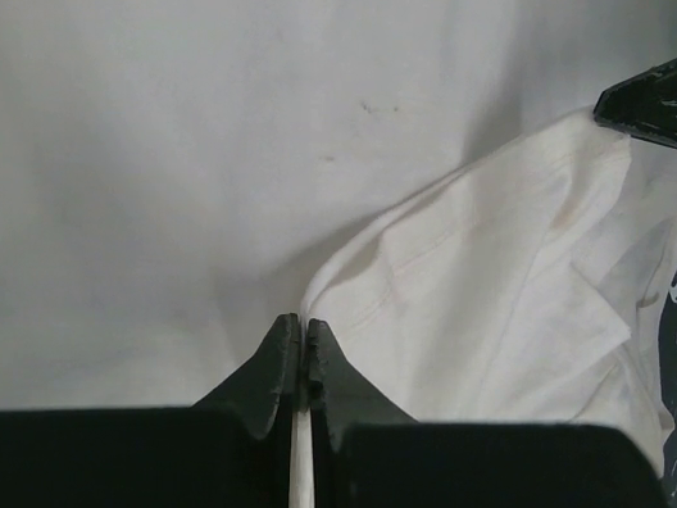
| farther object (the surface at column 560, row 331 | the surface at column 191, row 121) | The surface at column 560, row 331 |
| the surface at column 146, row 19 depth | 13.4cm |
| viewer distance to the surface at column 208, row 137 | 14.9cm |
